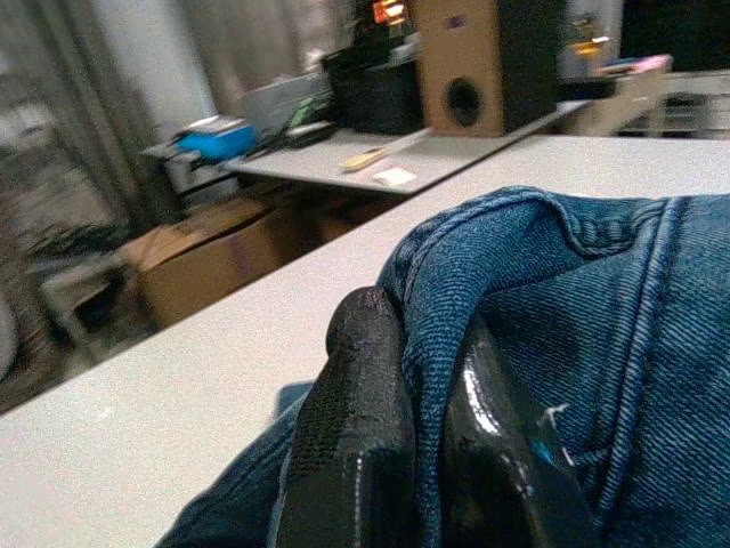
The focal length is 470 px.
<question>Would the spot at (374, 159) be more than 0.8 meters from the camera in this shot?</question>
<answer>yes</answer>
